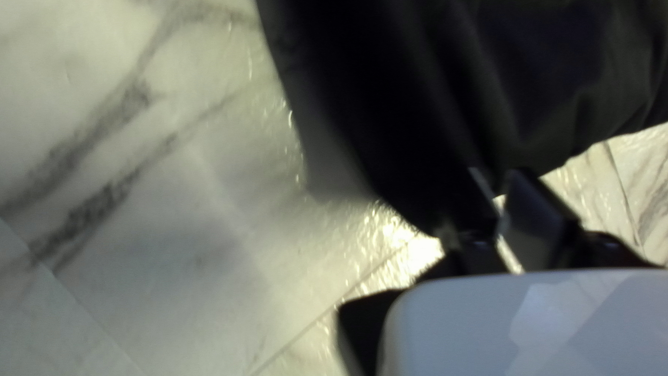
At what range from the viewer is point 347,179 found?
0.19 meters

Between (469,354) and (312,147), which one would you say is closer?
(469,354)

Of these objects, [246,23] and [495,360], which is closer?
[495,360]

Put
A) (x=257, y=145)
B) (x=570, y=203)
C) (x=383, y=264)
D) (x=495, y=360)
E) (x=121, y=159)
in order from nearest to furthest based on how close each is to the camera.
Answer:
(x=495, y=360) → (x=121, y=159) → (x=257, y=145) → (x=383, y=264) → (x=570, y=203)

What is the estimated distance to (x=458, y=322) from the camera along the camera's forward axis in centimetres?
7.3

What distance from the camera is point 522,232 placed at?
13.6 cm

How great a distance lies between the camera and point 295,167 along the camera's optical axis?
18.3cm

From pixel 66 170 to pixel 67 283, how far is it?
1.74 inches

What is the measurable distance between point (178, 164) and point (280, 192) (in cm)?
4.6

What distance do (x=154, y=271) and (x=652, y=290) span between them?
0.540 feet

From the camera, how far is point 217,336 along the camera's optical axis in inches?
6.82

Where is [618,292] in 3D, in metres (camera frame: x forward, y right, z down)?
(0.078, 0.058, 0.019)

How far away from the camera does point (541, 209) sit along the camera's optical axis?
127mm

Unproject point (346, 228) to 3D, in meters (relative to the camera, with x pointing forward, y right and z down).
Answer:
(0.196, 0.005, 0.016)

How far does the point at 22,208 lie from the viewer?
0.14 meters

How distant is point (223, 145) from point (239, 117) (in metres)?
0.01

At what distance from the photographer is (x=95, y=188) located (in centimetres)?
15.0

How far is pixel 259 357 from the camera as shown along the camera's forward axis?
182mm

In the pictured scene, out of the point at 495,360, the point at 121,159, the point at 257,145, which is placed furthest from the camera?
the point at 257,145

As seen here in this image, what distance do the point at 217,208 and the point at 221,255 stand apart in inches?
0.85

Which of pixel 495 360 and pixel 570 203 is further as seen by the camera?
pixel 570 203

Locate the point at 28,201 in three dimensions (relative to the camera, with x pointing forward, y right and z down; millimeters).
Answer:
(142, -115, 1)

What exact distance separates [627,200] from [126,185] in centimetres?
33.2
